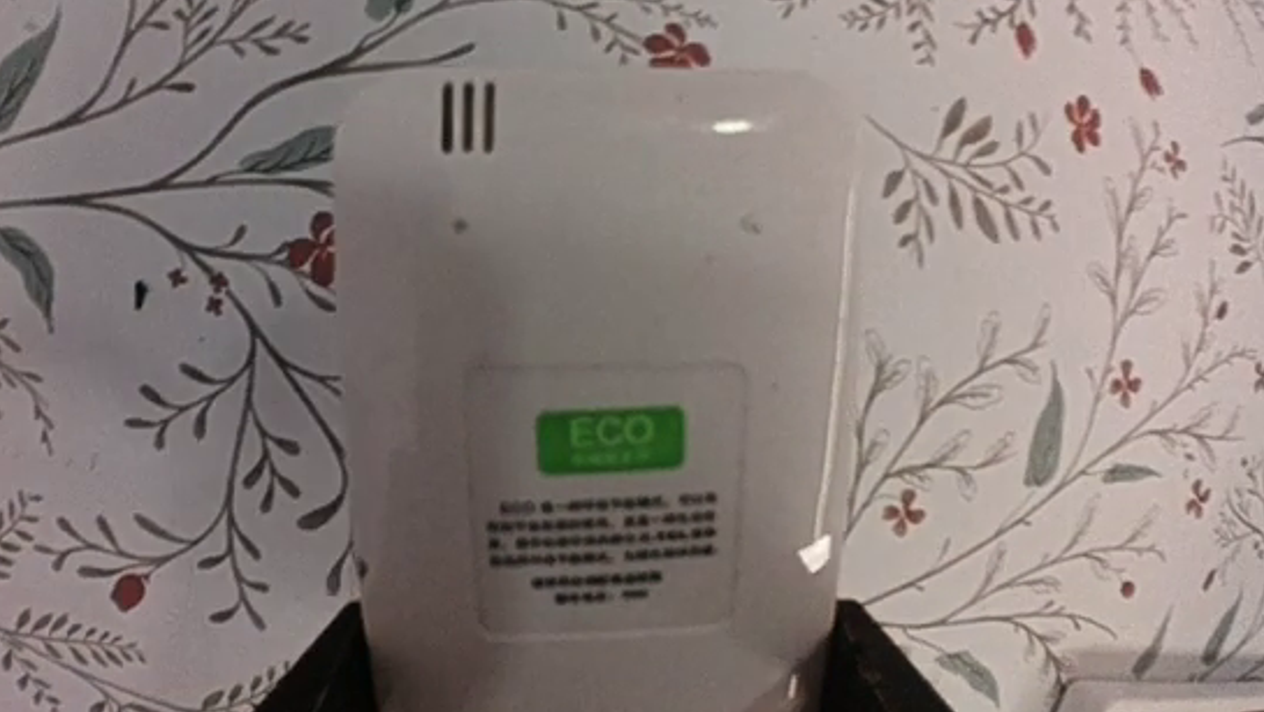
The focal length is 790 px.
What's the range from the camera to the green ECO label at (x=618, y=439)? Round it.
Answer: 8 cm
